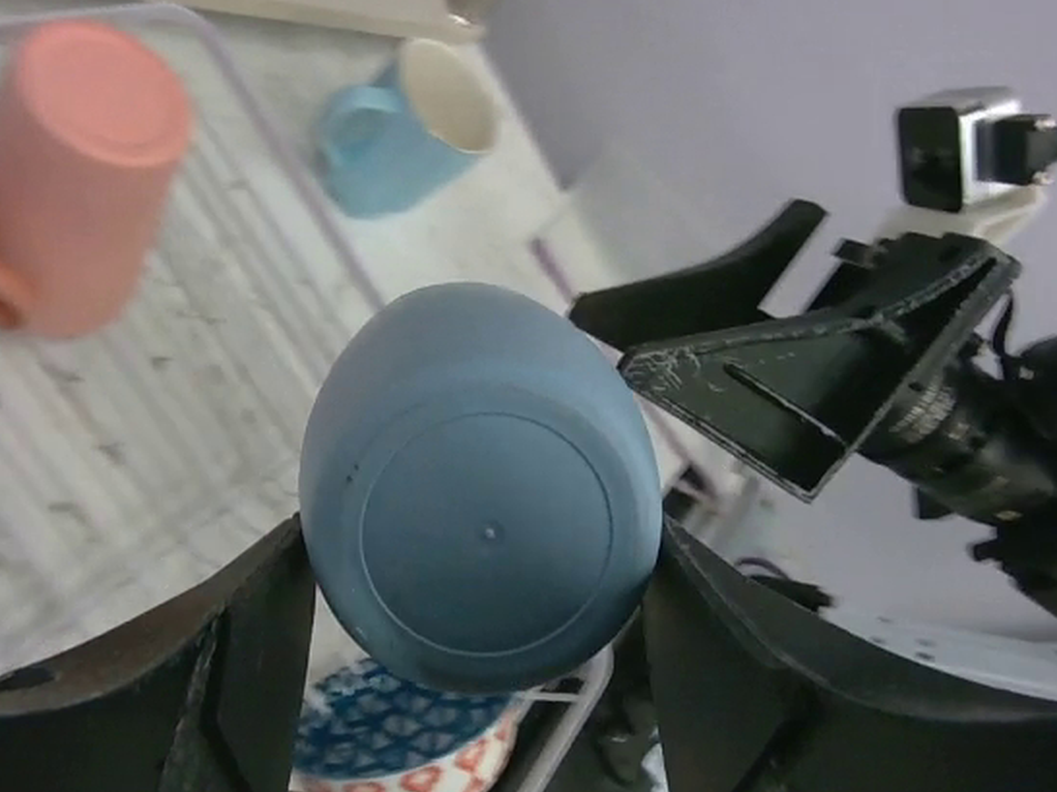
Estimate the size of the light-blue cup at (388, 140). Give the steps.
Real size: about 12.7 cm
Edges: (325, 187), (476, 76)
Size in pixels = sqrt((476 - 325)^2 + (187 - 76)^2) = 187 px
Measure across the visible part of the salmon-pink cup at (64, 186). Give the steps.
Real size: about 10.5 cm
Edges: (29, 279), (122, 33)
Size in pixels = sqrt((122 - 29)^2 + (279 - 33)^2) = 263 px
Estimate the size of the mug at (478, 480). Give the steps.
Real size: about 7.0 cm
Edges: (464, 283), (494, 690)
Size in pixels = sqrt((494 - 464)^2 + (690 - 283)^2) = 408 px
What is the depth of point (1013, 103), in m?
0.269
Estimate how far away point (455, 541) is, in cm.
11.7
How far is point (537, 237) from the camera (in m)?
0.687
